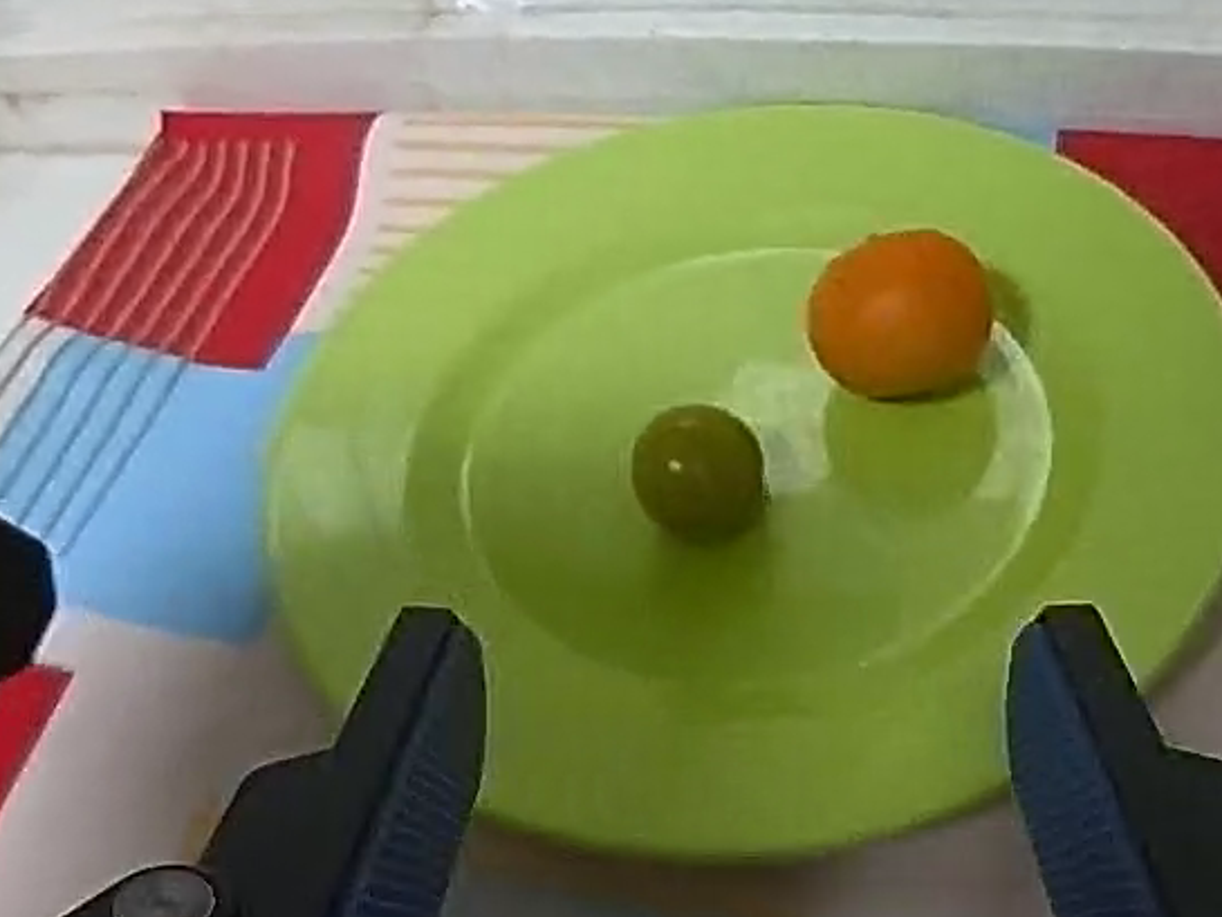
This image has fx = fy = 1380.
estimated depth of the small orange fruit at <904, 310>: 29.4 centimetres
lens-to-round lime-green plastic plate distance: 26.1 centimetres
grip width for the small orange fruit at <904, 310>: 4.2 centimetres
